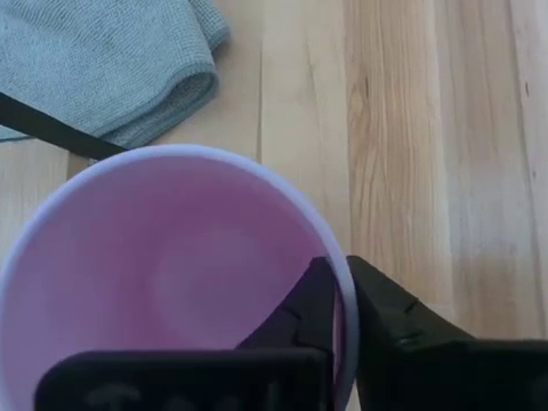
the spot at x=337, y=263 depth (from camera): 3.3 in
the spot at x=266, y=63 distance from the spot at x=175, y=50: 1.8 in
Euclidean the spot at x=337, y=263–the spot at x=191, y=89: 5.7 in
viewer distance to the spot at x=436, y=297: 6.2 in
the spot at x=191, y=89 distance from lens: 7.7 in
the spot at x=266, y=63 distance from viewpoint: 7.7 in
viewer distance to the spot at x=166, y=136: 8.2 in
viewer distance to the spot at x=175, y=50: 7.1 in
